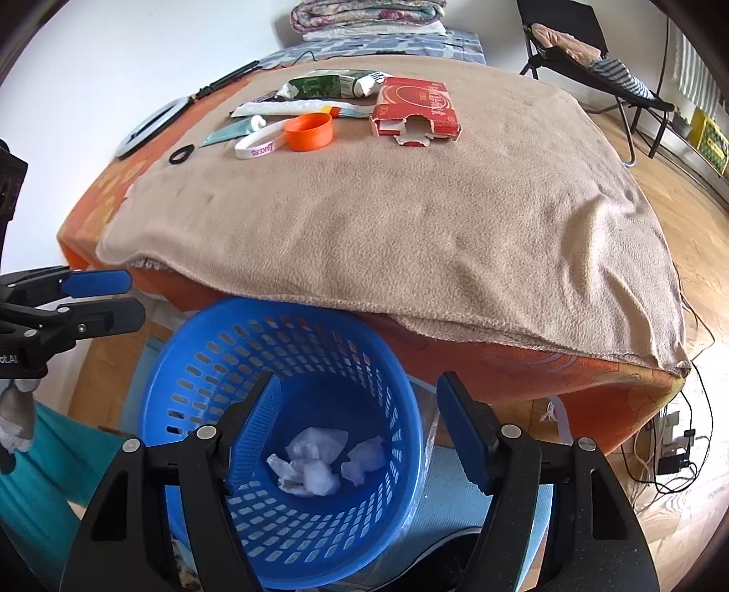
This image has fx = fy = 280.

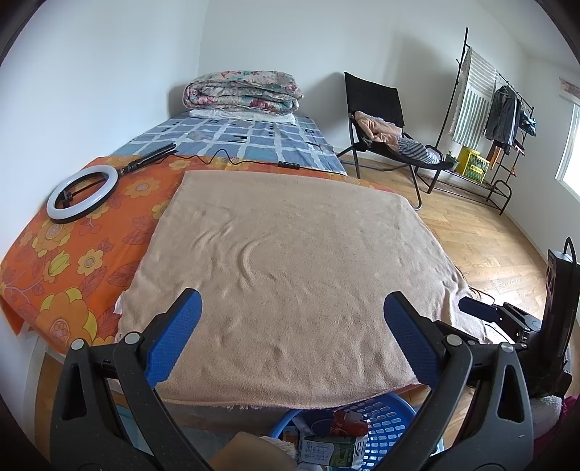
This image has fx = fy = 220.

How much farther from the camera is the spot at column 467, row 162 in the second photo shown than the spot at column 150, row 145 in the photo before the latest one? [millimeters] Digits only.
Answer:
1058
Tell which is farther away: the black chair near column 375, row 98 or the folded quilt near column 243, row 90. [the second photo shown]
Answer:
black chair
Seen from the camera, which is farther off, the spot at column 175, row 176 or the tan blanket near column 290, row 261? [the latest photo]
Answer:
spot at column 175, row 176
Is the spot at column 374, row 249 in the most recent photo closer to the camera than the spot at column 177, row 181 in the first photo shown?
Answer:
no
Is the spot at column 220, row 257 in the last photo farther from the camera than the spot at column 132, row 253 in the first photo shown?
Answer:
yes
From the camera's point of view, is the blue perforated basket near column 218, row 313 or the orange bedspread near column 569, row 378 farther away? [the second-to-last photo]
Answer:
blue perforated basket
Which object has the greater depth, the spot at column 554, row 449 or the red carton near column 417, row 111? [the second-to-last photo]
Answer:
red carton near column 417, row 111
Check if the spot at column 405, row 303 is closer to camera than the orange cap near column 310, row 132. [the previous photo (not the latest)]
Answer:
yes
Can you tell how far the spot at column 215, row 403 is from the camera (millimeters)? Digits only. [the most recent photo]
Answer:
171
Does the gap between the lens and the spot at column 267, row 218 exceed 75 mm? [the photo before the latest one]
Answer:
yes
